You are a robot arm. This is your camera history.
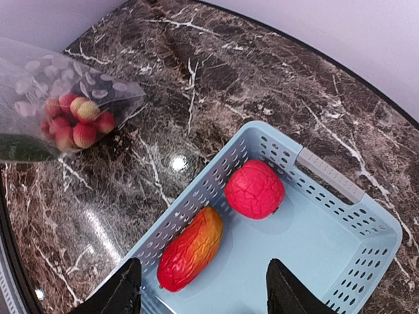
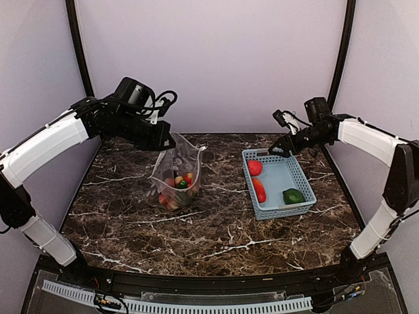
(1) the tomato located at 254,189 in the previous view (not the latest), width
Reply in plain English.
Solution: I'd put it at 6.2 cm.
